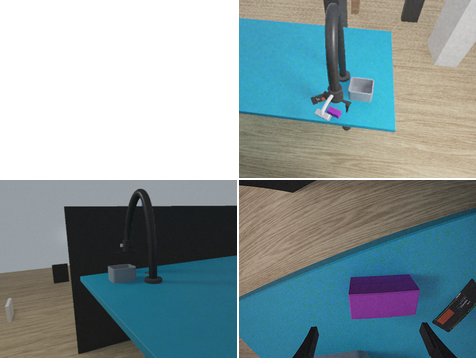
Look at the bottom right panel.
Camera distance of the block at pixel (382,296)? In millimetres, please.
126 mm
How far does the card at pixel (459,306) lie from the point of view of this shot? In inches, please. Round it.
7 in
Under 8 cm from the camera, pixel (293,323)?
no
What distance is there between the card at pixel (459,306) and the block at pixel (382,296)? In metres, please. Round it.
0.14 m
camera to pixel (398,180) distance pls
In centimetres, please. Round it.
73 cm
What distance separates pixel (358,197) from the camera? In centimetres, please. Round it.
78 cm
